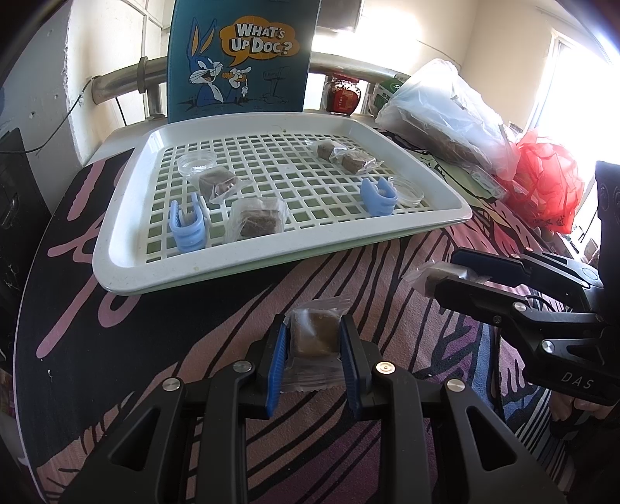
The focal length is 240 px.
Query: Which sits closer to the camera, the tray at (x=284, y=243) or the spot at (x=357, y=207), in this frame?
Result: The tray at (x=284, y=243).
Query: Point to a wrapped brown cube.
Result: (x=315, y=336)
Query: depth from camera for the spot at (x=478, y=332)
(Unit: cm)
Result: 14.7 cm.
